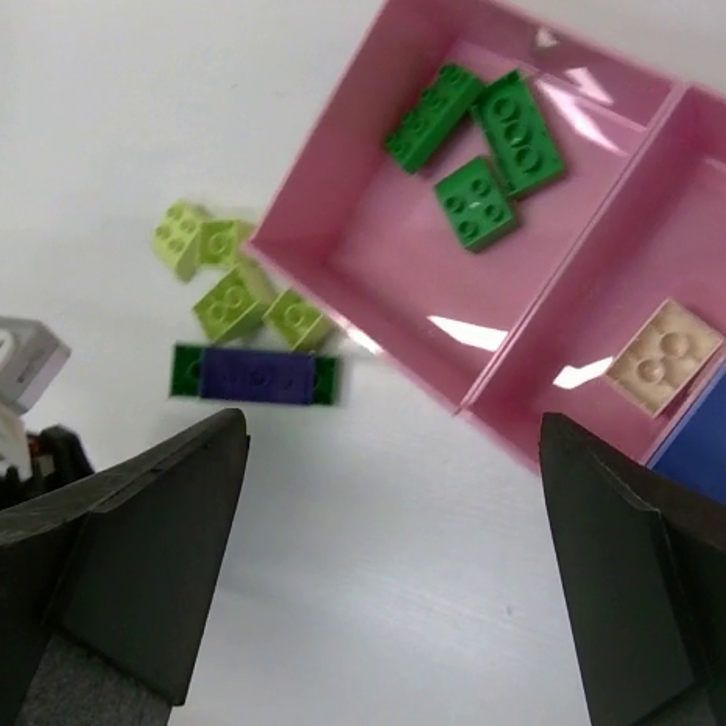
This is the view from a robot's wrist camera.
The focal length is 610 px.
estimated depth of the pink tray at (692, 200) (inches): 11.9
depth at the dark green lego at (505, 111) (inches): 13.1
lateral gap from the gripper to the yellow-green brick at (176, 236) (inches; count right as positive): -6.2
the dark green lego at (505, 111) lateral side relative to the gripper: right
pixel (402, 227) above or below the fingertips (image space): above
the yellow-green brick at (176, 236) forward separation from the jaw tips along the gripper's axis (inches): 9.6
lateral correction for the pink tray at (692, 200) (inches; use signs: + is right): 5.6
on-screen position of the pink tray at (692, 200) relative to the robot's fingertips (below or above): above
